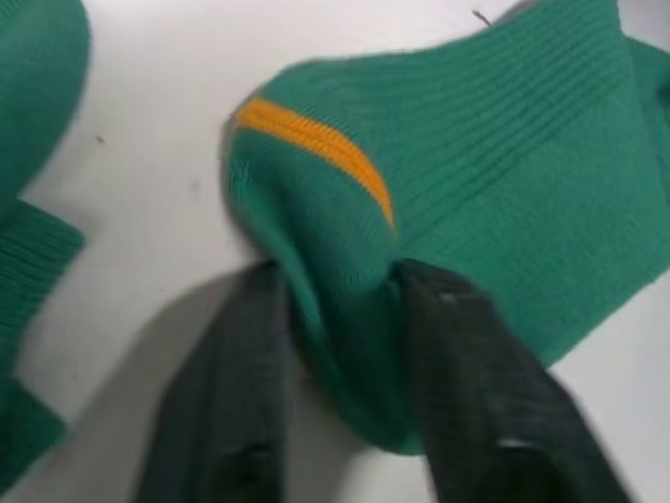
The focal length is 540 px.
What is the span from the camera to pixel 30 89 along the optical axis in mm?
74

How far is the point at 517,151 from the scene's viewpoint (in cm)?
12.5

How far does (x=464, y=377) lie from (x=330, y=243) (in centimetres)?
3.2

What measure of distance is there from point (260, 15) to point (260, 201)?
0.138ft

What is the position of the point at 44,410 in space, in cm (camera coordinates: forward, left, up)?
(7.8, 4.3, -2.4)

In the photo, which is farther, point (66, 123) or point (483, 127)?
point (483, 127)

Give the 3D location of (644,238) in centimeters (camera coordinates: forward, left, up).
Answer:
(13.6, -7.5, 0.3)

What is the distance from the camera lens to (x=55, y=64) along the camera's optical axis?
0.080 metres

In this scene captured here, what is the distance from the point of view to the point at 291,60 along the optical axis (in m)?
0.112

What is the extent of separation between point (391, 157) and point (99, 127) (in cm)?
5.6

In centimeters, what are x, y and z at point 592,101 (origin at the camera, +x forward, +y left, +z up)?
(13.7, -6.4, 3.8)

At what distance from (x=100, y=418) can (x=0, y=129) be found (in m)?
0.047

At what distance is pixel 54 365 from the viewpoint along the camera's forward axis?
0.081 metres

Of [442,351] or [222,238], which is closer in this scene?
[442,351]

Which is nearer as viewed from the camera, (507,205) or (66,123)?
(66,123)

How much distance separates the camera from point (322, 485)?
104mm

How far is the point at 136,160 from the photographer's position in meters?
0.092

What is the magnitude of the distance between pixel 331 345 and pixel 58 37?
0.221 feet

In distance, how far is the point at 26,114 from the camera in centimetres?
7.5

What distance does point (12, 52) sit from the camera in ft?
0.235

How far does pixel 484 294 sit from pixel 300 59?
63mm
